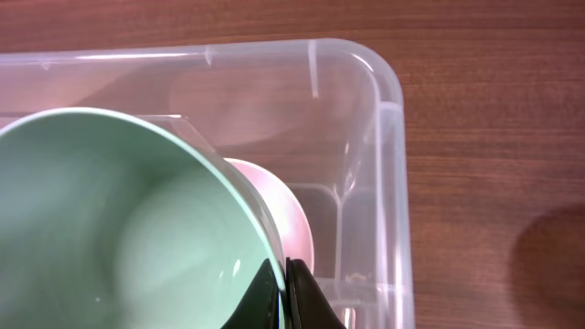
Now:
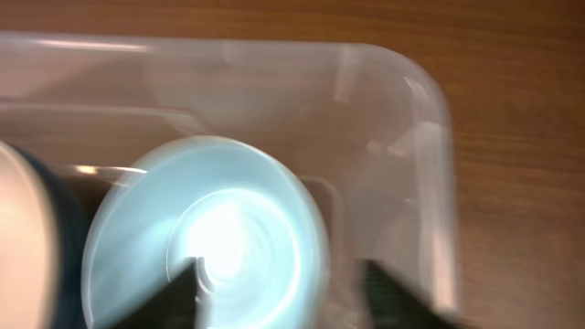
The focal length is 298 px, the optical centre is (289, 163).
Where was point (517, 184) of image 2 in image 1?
[563, 178]
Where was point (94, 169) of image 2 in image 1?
hidden
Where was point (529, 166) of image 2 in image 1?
[575, 159]
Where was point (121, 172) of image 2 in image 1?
hidden
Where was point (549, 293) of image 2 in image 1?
out of view
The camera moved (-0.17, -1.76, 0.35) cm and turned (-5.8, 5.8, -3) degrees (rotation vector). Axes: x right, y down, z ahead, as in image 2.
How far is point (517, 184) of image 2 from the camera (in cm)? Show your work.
Match in image 1: (563, 178)
Lens distortion: small
Corrected for the turn = (563, 178) rotated by (5.8, -5.8, 3) degrees = (511, 160)
Disparity in y = 160 - 184 = -24 px
Pixels from centre = 160 - 163 = -3 px
Depth = (focal length * move down - pixels from centre * move ahead) / disparity = (298 * (-1.76) - (-3) * 0.35) / (-24) = (-524.48 - (-1.05)) / (-24) = -523.43 / (-24) = 21.8 cm
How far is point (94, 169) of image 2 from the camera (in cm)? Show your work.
Match in image 1: hidden, so can't triangulate
Estimated depth: about 23.8 cm
